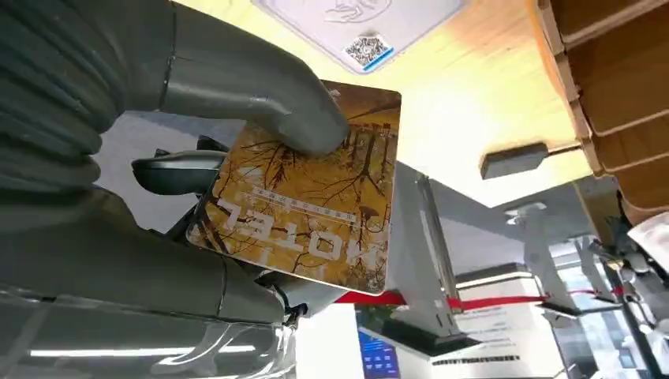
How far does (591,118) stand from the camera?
0.155 meters

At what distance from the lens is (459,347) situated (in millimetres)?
1258

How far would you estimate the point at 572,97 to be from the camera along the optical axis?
152 millimetres

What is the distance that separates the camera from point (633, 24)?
159 millimetres

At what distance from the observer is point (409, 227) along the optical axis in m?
1.610
